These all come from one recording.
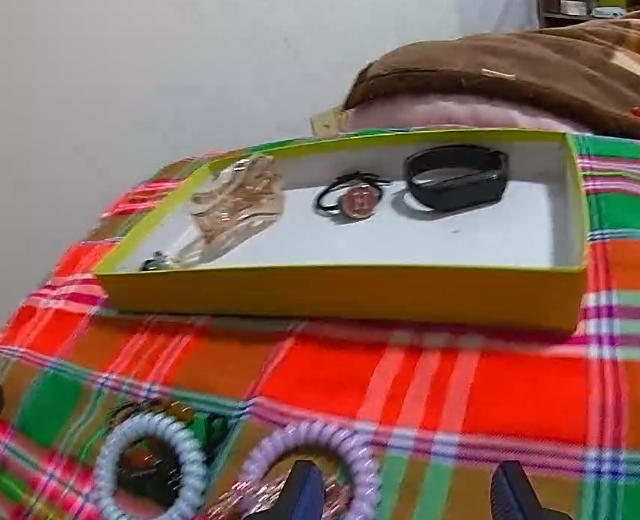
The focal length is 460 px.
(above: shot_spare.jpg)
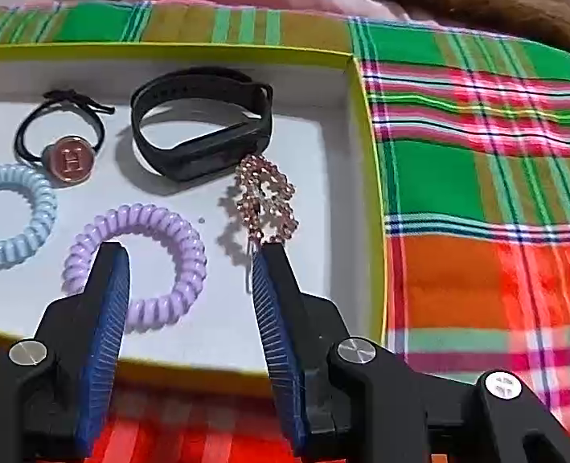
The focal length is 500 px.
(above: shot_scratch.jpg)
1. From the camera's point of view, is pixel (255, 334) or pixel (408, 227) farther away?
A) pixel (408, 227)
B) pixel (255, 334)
A
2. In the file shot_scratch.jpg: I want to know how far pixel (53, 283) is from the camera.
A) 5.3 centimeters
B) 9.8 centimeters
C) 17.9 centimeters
C
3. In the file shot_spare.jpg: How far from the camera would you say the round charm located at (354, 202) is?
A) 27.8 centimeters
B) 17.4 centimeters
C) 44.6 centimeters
A
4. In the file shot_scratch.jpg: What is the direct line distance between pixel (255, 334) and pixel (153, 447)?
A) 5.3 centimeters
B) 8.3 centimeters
A
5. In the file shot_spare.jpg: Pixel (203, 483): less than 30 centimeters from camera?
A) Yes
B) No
A
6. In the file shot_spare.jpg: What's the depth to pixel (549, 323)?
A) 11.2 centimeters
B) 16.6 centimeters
B
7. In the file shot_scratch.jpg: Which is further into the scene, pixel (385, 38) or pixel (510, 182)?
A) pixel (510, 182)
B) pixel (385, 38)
B
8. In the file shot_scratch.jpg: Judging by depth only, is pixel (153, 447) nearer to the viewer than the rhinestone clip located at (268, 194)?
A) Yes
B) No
A
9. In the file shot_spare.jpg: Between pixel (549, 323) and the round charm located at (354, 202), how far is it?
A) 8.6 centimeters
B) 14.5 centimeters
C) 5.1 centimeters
B
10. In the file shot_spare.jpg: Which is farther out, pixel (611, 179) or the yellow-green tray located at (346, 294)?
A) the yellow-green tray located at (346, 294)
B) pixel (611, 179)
B
